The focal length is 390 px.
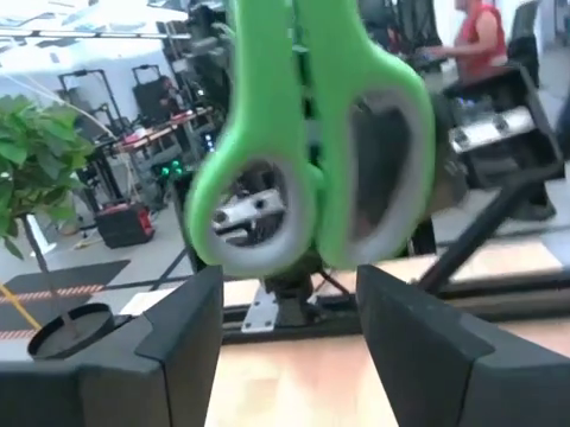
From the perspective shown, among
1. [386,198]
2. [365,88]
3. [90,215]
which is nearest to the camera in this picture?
[365,88]

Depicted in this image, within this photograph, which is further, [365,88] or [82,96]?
[82,96]

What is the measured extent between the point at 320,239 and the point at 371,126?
0.039 meters

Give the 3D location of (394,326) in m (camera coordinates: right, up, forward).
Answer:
(0.024, -0.025, 0.085)

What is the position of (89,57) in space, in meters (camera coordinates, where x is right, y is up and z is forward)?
(-2.375, 1.898, 4.497)

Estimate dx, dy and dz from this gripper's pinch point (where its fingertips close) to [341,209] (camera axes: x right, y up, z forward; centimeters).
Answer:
(1.5, 2.1, 0.9)

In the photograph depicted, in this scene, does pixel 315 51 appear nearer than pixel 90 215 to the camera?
Yes

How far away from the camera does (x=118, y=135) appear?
4.565 m

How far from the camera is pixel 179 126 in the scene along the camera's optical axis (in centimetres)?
505.5

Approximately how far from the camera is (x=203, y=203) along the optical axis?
0.111 metres

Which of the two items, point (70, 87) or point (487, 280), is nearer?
point (487, 280)

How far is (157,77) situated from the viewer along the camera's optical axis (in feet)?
15.857

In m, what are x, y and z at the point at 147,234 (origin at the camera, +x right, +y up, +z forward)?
(-1.352, -0.205, 3.691)

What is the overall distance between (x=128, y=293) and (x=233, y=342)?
2.489 metres

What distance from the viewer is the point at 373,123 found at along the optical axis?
0.358ft

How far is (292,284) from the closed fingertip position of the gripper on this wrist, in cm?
42.9

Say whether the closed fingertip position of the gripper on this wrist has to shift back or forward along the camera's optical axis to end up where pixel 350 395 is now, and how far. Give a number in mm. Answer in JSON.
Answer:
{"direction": "forward", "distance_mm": 319}

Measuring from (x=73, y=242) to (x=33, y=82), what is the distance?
1957mm

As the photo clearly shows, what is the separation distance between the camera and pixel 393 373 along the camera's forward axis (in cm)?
8.6

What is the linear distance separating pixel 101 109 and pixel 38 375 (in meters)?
5.223

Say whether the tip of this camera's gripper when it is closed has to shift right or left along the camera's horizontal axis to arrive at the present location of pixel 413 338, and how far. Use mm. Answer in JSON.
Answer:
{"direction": "right", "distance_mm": 23}

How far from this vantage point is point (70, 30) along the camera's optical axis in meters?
4.350

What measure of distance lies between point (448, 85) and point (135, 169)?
488.2 centimetres

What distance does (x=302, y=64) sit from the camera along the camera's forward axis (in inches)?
3.71

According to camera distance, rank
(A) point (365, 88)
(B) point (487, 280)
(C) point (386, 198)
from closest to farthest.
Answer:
(A) point (365, 88), (C) point (386, 198), (B) point (487, 280)

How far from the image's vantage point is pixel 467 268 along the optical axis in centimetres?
57.7

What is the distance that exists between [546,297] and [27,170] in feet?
2.022
